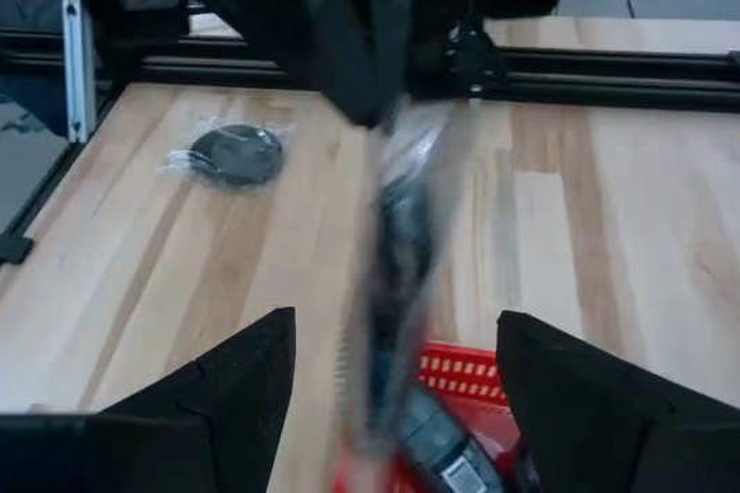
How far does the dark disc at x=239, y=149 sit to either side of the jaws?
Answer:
The left/right displacement of the dark disc at x=239, y=149 relative to the tool tip is 5.0 inches left.
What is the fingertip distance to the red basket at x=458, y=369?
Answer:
Right now, the red basket at x=458, y=369 is 7.5 inches from the gripper tips.
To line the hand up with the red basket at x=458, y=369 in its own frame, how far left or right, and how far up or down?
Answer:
In gripper coordinates, pointing the fingers straight at the red basket at x=458, y=369 calls for a shift of 2.2 inches right and 4.5 inches down.
